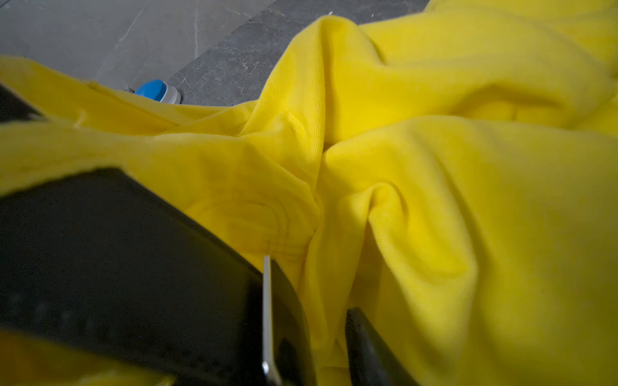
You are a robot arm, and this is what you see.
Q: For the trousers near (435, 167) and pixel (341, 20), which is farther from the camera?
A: Pixel (341, 20).
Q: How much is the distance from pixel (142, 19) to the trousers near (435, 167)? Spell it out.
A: Fifty-six centimetres.
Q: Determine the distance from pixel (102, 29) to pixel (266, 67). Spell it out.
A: Thirty-four centimetres.
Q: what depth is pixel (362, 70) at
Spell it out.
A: Fourteen centimetres.
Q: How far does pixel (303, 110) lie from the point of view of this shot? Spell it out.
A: Fifteen centimetres.
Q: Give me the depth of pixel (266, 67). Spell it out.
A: Thirty-two centimetres.
